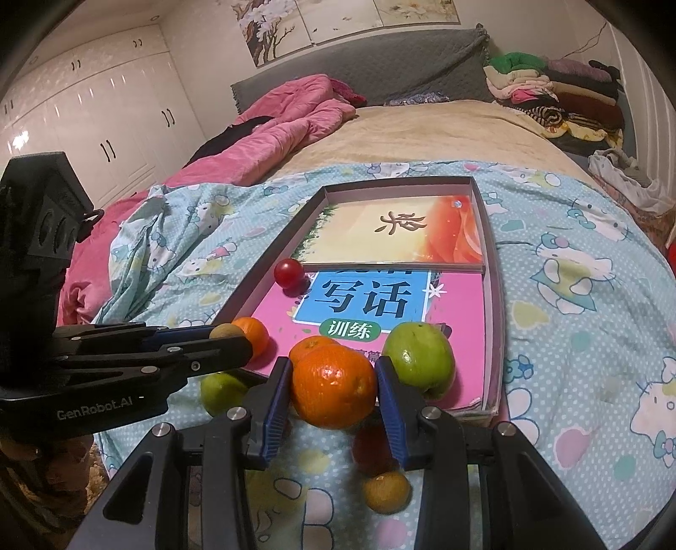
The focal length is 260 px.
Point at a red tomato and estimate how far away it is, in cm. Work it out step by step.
Position in the image: (290, 273)
Endpoints: (274, 278), (303, 268)
Span in the image = sqrt((303 - 274)^2 + (278 - 268)^2) = 31 px
Actual span: about 3.1 cm
Distance from the camera = focal length * actual span / span in the image = 260 * 3.1 / 31 = 26.0 cm
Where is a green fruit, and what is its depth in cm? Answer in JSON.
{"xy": [418, 350], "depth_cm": 13.1}
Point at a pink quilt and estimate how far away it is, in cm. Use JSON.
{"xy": [306, 108], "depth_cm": 120.7}
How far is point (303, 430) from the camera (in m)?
0.160
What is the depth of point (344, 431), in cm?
15.3
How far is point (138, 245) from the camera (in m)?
0.352
